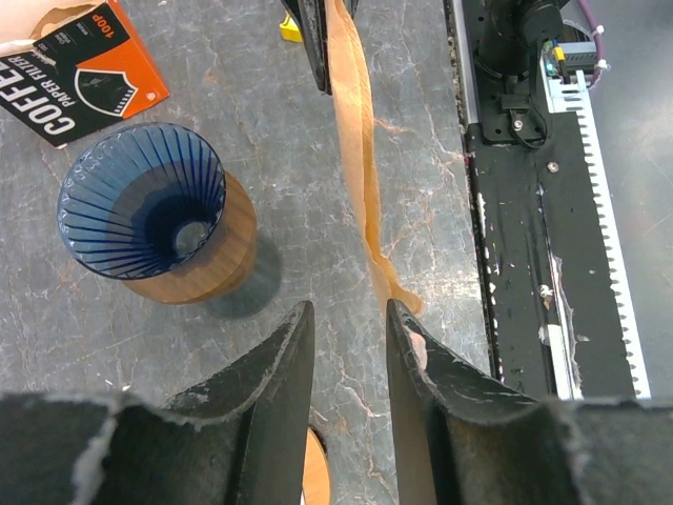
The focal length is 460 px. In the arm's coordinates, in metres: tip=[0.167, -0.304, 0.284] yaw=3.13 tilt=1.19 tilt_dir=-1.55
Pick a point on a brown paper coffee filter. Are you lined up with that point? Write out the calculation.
Brown paper coffee filter: at (351, 89)
Where the gripper would land if it went straight down: (375, 365)
Offset right in the picture ≈ 0.005 m (measured parallel to the ground, though from here the point appears left of the landing spot)
Offset up in the picture ≈ 0.051 m
Picture right, in the arm's axes = (cos(yaw), sin(yaw)) = (cos(3.13), sin(3.13)) = (-1.000, 0.012)
Picture up, in the arm's axes = (-sin(yaw), cos(yaw)) = (-0.012, -1.000)
Move = offset right · picture right + offset up · picture up = 0.005 · (-1.000, 0.012) + 0.051 · (-0.012, -1.000) = (-0.006, -0.051) m
Target = tip + move = (0.167, -0.304) + (-0.006, -0.051) = (0.161, -0.355) m
Length of the move = √((-0.006)² + (-0.051)²) = 0.051 m
Lined up (within 0.02 m)? 0.051 ≥ 0.02, so no
